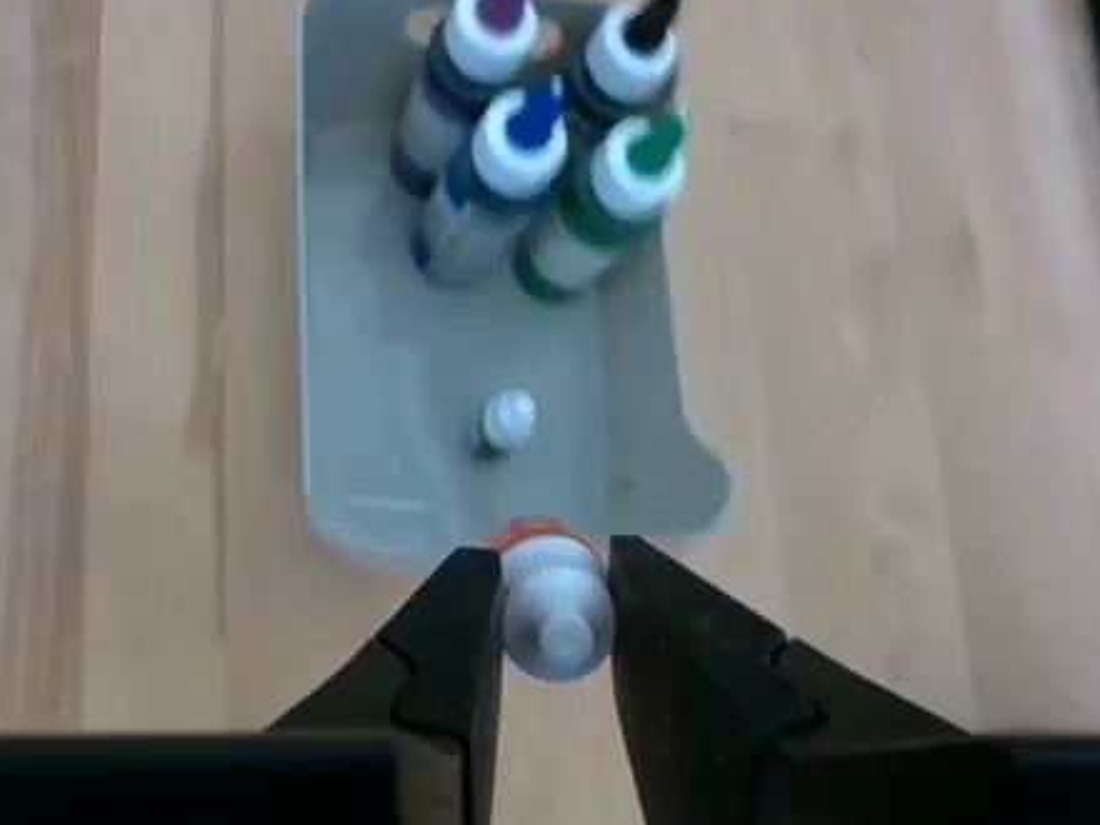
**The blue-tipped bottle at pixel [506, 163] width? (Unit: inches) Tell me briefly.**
Roughly 1.3 inches.

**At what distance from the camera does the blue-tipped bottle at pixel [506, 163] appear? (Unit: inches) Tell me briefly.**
Looks like 9.8 inches.

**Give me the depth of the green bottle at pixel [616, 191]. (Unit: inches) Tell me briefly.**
Around 10.2 inches.

